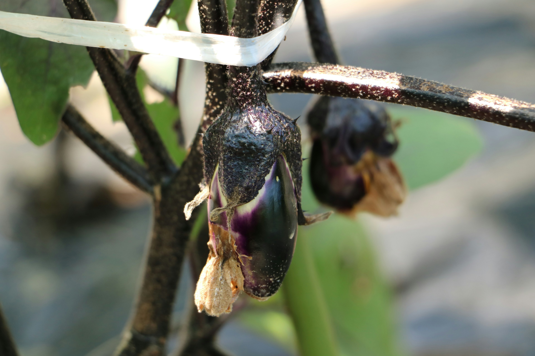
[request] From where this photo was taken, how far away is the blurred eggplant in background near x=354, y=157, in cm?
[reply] 32.0 centimeters
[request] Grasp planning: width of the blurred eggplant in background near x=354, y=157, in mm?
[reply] 42 millimeters
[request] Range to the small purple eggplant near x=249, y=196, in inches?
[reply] 8.4 inches
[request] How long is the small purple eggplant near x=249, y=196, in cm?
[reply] 7.2 centimeters
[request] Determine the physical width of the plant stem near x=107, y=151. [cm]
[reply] 0.7 centimeters
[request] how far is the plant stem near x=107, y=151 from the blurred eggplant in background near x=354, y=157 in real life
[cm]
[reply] 10.8 centimeters
